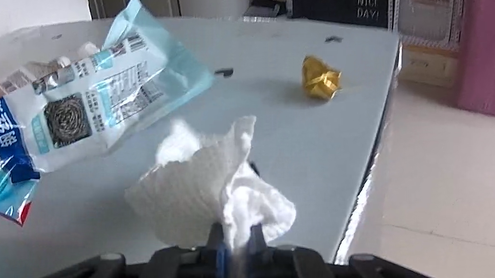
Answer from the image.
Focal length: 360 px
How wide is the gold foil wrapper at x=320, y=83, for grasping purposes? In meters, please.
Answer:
0.043 m, roughly.
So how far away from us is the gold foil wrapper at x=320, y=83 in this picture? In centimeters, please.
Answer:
The camera is 36.4 cm from the gold foil wrapper at x=320, y=83.
